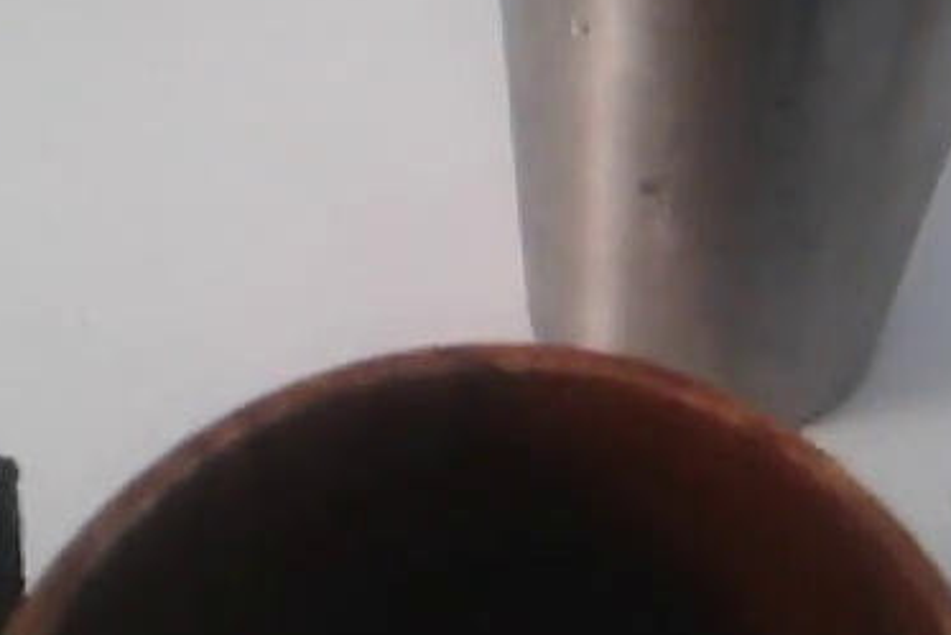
> Along the direction of approach, how far does the upright steel tumbler located at <768, 14> lie ahead of the tips?
a) 4cm
b) 18cm
c) 9cm
d) 2cm
a
> From the hand camera, give the upright steel tumbler located at <768, 14>'s vertical offset from the gripper centerline.
a) down: 4cm
b) up: 4cm
b
> Is the upright steel tumbler located at <768, 14> further left than the gripper is?
a) No
b) Yes
a
